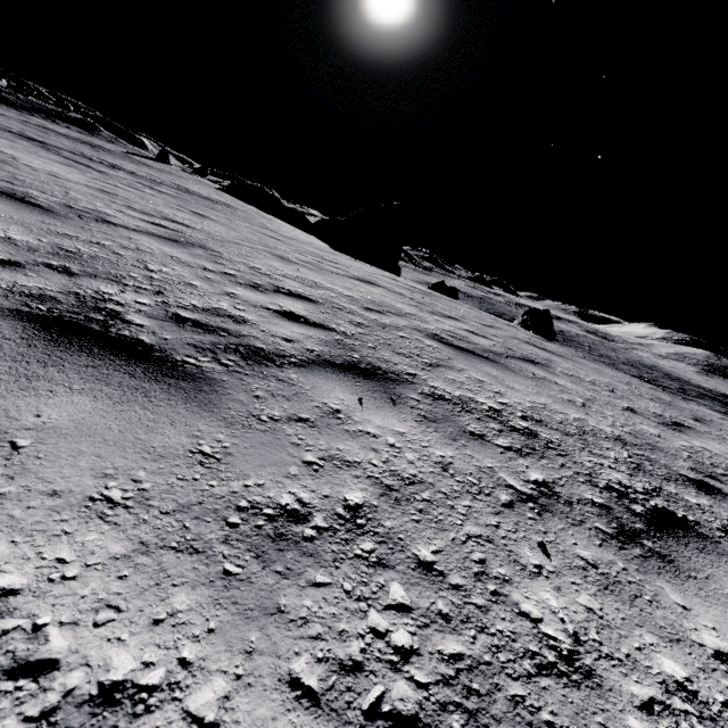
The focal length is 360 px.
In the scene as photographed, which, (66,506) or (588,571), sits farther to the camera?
(588,571)

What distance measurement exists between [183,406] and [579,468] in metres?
2.60

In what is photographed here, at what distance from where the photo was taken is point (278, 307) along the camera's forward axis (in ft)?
12.7

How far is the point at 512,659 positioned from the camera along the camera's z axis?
3.59 ft

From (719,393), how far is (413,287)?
70774mm

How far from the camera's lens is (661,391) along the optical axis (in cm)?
814

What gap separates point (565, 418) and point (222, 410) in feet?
10.8

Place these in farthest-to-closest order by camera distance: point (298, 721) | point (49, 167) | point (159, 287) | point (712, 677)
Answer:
point (49, 167) → point (159, 287) → point (712, 677) → point (298, 721)

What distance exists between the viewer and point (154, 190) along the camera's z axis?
12.0m

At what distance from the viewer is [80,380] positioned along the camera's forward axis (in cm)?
162

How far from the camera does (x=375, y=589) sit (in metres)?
1.15

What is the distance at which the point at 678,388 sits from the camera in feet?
168

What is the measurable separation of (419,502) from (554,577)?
601mm

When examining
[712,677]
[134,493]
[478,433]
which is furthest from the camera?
[478,433]

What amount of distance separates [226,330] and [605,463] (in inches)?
123

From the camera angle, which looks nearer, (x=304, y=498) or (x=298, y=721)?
(x=298, y=721)

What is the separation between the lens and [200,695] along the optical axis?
2.55ft

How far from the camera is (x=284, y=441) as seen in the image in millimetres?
1723

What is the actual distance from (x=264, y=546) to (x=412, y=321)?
4.91 metres

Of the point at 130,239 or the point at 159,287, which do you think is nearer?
the point at 159,287

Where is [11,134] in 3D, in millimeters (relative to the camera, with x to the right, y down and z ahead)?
(-12921, -8412, 13359)

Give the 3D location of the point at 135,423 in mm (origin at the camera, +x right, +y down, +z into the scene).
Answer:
(-934, 244, 1490)

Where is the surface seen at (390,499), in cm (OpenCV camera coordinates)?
(12, 59, 159)
